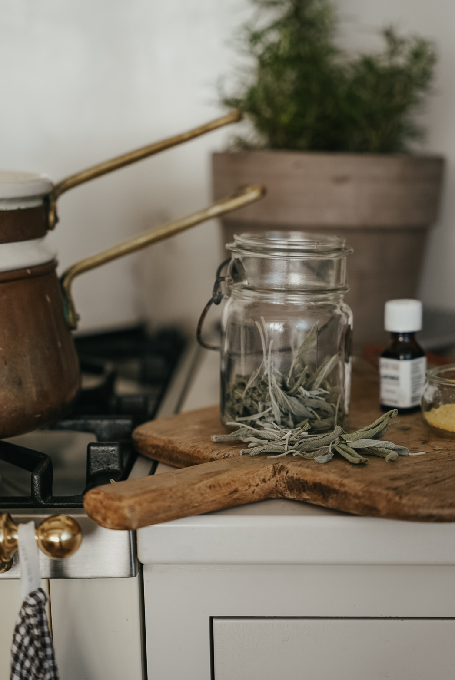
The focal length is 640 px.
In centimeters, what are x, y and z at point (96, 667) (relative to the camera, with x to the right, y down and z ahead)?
(-9, 24, 47)

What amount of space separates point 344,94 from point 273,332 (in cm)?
45

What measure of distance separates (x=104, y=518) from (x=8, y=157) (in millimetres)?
787

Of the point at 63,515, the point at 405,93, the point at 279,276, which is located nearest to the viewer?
the point at 63,515

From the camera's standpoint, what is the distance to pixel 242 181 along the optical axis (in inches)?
32.3

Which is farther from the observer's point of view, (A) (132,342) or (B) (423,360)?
(A) (132,342)

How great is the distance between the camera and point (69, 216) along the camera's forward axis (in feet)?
3.47

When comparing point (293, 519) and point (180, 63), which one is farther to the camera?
point (180, 63)

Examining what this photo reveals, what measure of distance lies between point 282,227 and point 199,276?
0.31 m

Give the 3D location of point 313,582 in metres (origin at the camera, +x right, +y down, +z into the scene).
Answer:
(0.06, 0.17, 0.45)

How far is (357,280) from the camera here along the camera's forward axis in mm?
832

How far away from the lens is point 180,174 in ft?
3.47

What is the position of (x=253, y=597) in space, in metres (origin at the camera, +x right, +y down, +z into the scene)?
(0.02, 0.18, 0.45)

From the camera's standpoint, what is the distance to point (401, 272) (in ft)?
2.78

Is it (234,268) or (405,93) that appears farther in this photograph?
(405,93)

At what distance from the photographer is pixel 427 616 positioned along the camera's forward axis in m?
0.46

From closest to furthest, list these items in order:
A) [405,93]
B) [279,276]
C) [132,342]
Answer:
1. [279,276]
2. [405,93]
3. [132,342]

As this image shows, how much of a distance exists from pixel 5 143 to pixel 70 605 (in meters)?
0.79

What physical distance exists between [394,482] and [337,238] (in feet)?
0.74

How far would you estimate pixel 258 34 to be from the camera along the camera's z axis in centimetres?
85

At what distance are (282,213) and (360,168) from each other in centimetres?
11

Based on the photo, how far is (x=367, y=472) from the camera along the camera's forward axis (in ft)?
1.45

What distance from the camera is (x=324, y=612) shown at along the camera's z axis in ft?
1.50
